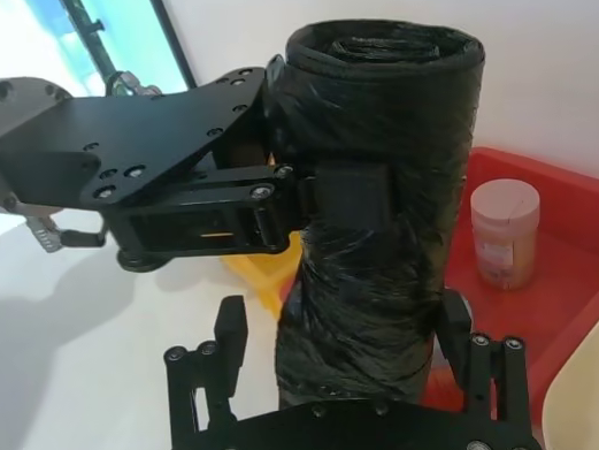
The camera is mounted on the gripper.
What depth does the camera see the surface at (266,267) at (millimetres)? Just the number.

470

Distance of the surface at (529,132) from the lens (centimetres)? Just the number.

39.0

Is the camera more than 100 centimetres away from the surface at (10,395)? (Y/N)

N.

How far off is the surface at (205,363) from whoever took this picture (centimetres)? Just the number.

14.4

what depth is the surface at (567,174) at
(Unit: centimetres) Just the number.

35.7

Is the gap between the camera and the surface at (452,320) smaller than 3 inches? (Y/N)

N.

